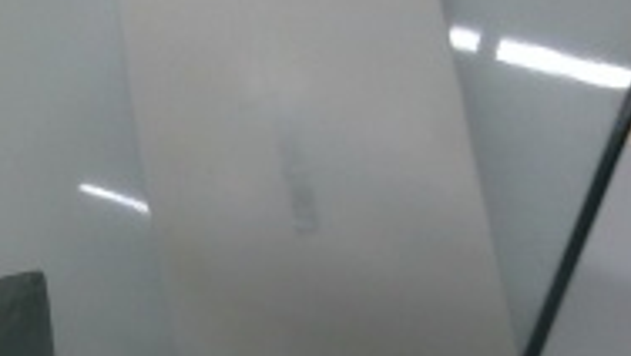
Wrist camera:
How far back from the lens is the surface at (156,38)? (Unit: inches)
The z-distance from the camera to the surface at (156,38) is 5.9 in.

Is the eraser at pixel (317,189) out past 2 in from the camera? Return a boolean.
True

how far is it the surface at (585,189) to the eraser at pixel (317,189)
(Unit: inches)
The actual distance between the surface at (585,189) and the eraser at pixel (317,189) is close to 2.0 in.

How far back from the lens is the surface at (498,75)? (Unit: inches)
From the look of it, the surface at (498,75) is 5.9 in from the camera.

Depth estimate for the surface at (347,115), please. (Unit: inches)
The depth of the surface at (347,115) is 5.5 in.

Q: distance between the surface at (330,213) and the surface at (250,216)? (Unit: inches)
The actual distance between the surface at (330,213) and the surface at (250,216) is close to 0.6 in.

